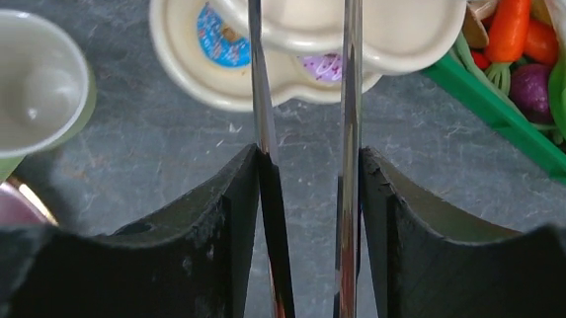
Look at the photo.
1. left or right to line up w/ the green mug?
Left
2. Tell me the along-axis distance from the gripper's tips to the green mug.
Roughly 5.1 inches
